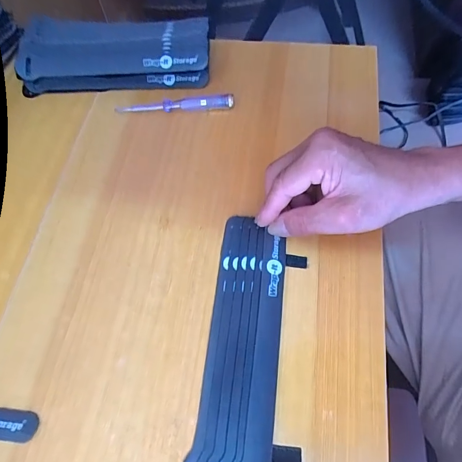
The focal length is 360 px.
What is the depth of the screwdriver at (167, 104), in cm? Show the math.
Opposite edges: (115, 108), (234, 102)
Actual size parallel to the image plane ≈ 12.2 cm
Size in pixels = √((234 - 115)² + (108 - 102)²) = 119 px
Distance from the camera = focal length · actual size / size in pixels = 360 · 12.2 / 119 = 36.9 cm
